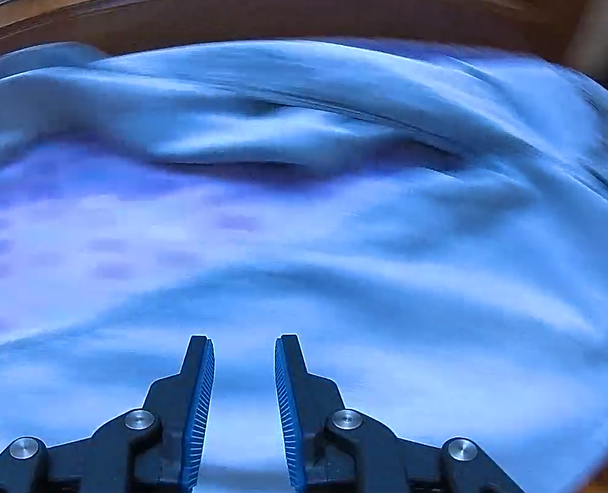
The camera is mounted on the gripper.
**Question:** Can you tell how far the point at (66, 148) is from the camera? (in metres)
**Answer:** approximately 0.257 metres

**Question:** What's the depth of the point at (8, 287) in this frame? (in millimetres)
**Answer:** approximately 192 millimetres

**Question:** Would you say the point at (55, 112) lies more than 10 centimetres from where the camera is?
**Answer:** yes

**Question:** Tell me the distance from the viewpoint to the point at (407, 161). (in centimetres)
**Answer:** approximately 29.7 centimetres

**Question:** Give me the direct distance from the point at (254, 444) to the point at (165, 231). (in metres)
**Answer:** approximately 0.142 metres

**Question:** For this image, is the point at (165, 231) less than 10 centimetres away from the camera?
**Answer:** no

